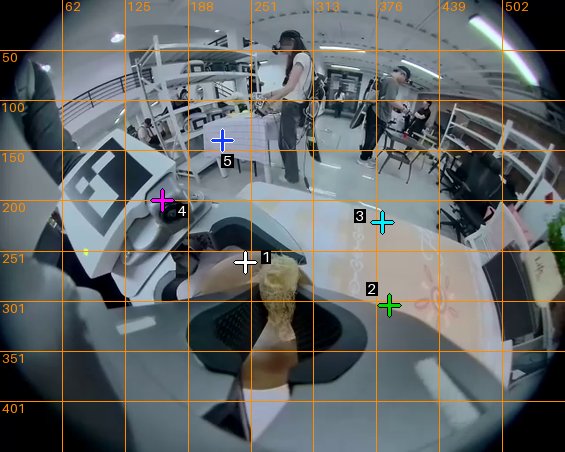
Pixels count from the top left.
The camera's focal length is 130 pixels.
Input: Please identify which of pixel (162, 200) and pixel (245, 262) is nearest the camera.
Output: pixel (162, 200)
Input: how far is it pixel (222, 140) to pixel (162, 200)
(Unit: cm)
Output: 158.0
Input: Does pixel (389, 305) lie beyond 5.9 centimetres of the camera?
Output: Yes.
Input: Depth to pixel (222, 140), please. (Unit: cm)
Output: 126.4
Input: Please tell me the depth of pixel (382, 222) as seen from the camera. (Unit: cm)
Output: 21.3
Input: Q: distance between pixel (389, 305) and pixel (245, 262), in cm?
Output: 19.0
